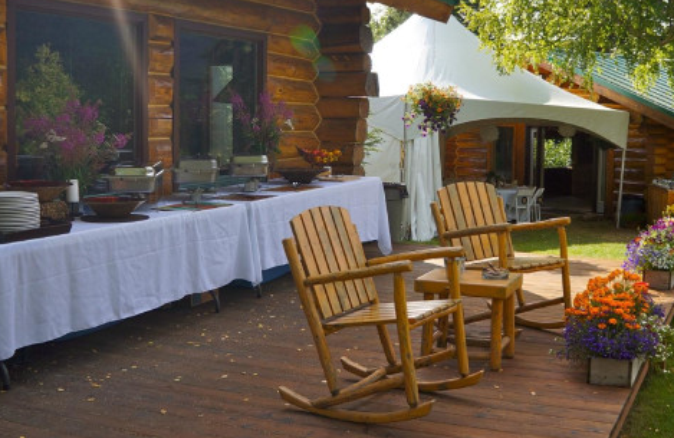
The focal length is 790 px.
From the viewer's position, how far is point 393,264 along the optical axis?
323cm

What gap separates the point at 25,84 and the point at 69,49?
797mm

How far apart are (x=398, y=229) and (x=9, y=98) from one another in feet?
17.9

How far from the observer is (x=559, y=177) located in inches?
709

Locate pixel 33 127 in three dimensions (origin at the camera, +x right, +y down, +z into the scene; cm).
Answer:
(-180, -56, 490)

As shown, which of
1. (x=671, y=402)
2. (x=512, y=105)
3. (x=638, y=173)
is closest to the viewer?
(x=671, y=402)

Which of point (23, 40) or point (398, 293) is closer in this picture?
point (398, 293)

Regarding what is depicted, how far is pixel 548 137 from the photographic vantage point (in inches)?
677

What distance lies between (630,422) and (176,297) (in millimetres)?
2777

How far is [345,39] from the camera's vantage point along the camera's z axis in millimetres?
8212

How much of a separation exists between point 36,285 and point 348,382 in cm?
160

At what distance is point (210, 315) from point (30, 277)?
1.75 m

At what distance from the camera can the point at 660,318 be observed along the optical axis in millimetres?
4212

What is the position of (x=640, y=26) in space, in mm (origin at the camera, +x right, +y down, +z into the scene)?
(4077, -2589, 10220)

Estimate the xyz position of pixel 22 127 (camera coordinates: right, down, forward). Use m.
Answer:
(-1.94, -0.58, 5.11)

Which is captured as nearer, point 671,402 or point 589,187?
point 671,402

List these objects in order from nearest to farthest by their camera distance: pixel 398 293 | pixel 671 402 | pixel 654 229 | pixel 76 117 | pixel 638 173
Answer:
pixel 398 293
pixel 671 402
pixel 76 117
pixel 654 229
pixel 638 173

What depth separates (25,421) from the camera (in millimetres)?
3565

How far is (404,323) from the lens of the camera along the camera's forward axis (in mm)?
3331

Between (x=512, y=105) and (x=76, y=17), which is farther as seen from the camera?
(x=512, y=105)

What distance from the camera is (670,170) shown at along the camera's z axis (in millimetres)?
14210

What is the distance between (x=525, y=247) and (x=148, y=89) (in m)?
6.08

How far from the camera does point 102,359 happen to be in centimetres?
451
